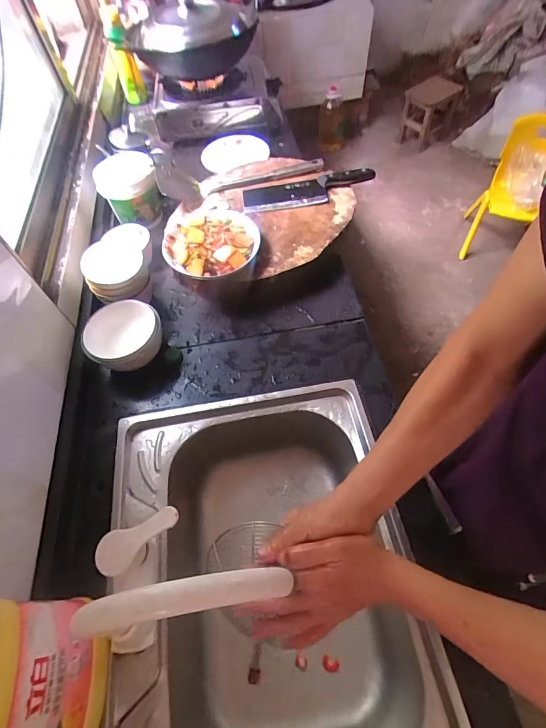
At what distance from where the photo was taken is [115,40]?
0.885m

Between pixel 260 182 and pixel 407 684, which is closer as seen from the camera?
pixel 407 684

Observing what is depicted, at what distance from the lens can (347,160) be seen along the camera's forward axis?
2.160m

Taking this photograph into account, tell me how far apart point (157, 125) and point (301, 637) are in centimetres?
117.5

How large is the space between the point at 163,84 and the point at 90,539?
1.048 metres

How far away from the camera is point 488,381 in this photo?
373 millimetres

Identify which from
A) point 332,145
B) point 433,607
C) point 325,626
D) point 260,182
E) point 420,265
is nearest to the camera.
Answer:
point 433,607

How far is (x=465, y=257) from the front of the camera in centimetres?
169.6

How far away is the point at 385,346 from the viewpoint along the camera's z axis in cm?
163.1

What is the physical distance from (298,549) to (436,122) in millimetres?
2528

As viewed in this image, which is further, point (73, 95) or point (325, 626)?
point (73, 95)

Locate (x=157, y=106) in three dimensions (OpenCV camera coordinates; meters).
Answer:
(-0.300, -0.667, 0.959)

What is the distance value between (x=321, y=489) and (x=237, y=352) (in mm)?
327

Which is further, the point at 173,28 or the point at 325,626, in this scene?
the point at 173,28

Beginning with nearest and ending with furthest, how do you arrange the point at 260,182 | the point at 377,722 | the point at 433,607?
the point at 433,607 → the point at 377,722 → the point at 260,182

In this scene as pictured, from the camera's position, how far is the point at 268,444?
71.2 centimetres

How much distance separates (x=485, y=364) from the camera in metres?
0.367

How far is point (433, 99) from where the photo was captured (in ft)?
6.736

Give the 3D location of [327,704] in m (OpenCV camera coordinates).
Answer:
(0.080, 0.505, 0.549)

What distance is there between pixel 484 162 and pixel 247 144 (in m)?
1.571

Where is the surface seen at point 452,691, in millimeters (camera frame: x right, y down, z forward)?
(220, 402, 454)

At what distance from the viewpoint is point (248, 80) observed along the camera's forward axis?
3.590ft

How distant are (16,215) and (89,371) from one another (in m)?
0.847
